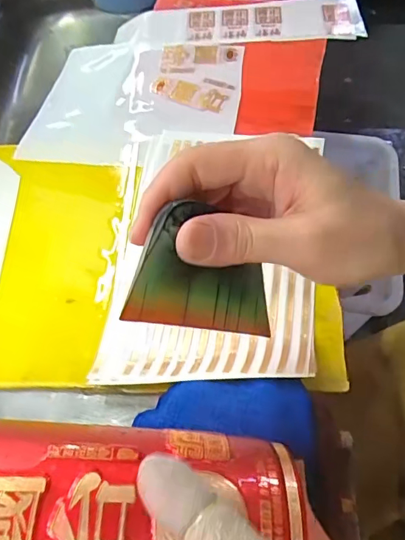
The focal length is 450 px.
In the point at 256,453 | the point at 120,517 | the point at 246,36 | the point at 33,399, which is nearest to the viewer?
the point at 120,517

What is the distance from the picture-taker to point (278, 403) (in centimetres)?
27.4

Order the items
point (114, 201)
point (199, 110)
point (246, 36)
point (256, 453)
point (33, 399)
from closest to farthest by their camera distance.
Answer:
point (256, 453) → point (33, 399) → point (114, 201) → point (199, 110) → point (246, 36)

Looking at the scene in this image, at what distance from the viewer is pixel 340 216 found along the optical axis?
19.6cm

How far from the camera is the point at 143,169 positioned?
0.429 metres

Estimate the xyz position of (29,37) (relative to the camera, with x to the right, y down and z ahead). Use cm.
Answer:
(-27.6, -37.2, 70.5)

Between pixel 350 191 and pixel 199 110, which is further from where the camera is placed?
pixel 199 110

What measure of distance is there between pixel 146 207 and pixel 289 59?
392mm

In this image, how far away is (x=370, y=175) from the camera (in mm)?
1074

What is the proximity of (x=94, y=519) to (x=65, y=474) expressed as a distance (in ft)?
0.071

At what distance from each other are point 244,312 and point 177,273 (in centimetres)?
4.8

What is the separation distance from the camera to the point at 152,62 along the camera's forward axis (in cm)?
50.7

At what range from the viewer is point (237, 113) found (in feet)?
1.473

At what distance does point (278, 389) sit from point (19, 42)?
2.280ft

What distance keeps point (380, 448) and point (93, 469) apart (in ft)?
0.858

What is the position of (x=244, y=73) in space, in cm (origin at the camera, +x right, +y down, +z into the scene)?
(4.6, -21.9, 48.9)

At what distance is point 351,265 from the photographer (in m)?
0.198

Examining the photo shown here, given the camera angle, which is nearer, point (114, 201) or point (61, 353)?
point (61, 353)

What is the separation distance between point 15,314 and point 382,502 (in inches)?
12.70

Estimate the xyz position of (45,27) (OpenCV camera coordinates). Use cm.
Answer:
(-25.0, -38.8, 70.3)

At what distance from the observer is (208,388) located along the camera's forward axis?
28.9cm

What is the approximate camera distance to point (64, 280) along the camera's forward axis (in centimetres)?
38.2

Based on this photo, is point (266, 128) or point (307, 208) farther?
point (266, 128)
